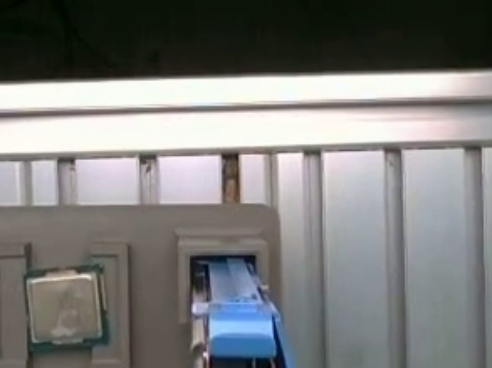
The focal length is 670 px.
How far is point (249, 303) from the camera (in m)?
0.185
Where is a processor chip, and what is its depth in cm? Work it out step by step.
Location: (64, 298)
Edges: (28, 309), (105, 304)
Size in pixels = √((105 − 28)² + (309 − 304)²) = 77 px
Actual size ≈ 3.5 cm
Distance = focal length × actual size ÷ size in pixels = 670 × 3.5 ÷ 77 = 30.5 cm
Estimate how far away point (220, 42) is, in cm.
113.9
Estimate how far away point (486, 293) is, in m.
0.325
